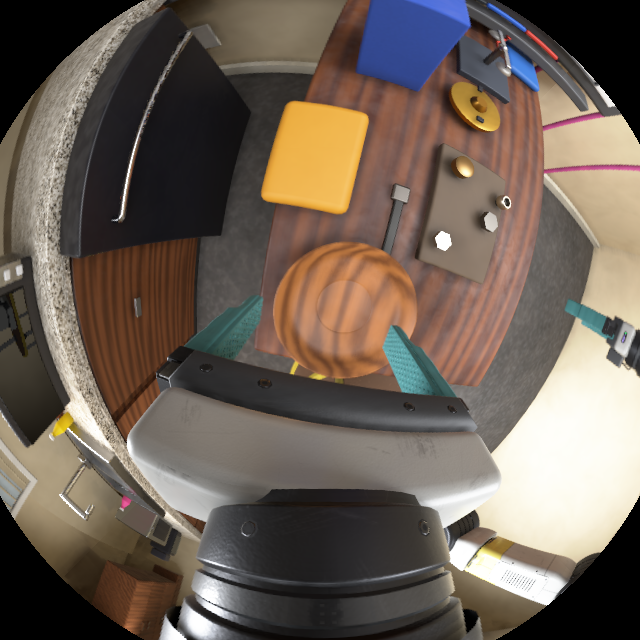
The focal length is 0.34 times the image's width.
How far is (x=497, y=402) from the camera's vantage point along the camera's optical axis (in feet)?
5.110

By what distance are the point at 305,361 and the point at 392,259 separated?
0.248 metres

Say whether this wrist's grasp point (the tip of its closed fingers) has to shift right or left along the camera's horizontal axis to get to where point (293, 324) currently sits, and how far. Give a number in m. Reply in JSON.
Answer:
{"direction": "left", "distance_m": 0.057}

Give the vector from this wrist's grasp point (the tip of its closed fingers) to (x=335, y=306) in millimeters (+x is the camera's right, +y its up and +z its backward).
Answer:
(26, 30, -248)

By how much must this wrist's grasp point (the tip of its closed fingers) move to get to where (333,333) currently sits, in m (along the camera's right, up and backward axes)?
(0.023, -0.025, -0.267)

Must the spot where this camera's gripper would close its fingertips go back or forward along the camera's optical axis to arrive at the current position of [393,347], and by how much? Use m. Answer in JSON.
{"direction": "back", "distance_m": 0.019}

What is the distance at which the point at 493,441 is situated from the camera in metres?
1.829

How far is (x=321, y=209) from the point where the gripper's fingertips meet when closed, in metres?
0.254

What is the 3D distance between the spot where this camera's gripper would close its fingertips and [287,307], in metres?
0.235

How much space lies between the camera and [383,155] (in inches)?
12.76

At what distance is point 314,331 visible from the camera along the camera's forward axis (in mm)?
446

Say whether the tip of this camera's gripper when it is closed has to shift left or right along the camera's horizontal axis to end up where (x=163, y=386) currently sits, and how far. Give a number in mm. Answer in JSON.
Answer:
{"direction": "left", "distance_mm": 66}

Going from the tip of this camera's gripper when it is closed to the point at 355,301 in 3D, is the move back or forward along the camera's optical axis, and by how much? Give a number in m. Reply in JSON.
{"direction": "forward", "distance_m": 0.243}

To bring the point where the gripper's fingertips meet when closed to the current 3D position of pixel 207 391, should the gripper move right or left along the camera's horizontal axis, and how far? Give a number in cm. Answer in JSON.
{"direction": "left", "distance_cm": 3.7}

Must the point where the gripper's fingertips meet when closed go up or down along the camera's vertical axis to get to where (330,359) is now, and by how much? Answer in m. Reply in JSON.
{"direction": "down", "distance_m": 0.079}

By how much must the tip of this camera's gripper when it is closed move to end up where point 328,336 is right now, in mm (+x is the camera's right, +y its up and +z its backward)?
(13, -31, -267)

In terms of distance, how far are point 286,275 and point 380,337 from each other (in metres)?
0.228

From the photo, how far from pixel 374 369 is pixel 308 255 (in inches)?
9.87

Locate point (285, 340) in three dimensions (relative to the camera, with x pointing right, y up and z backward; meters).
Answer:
(-0.064, -0.038, -0.407)

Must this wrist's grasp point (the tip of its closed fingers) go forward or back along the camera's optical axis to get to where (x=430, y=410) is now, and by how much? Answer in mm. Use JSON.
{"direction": "back", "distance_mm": 117}
